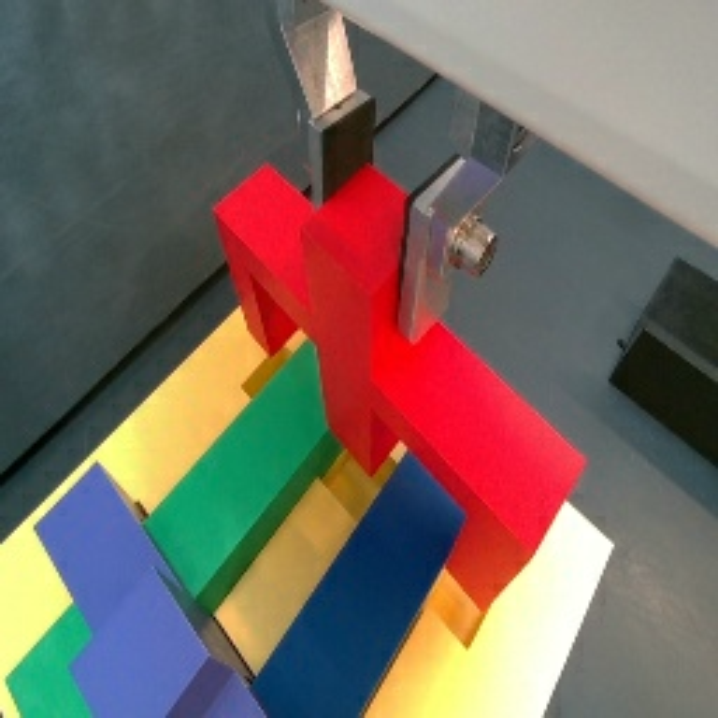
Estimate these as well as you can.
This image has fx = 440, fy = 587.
Between the spot at pixel (382,492) and the spot at pixel (99,77), the one lying at greater depth is the spot at pixel (99,77).
The spot at pixel (584,624) is at a depth of 25 cm.
Going straight from the spot at pixel (691,366) to the spot at pixel (584,624) covers 14 cm.
From the lens, the spot at pixel (273,635) is about 20 cm away.
Looking through the camera, the spot at pixel (124,124) is about 31 cm away.
The camera's distance to the spot at pixel (691,366) comes out to 28 cm.
In the real scene, the spot at pixel (124,124) and the spot at pixel (273,635) are separated by 28 cm, point to point.
The spot at pixel (248,208) has a depth from the camera of 20 cm.
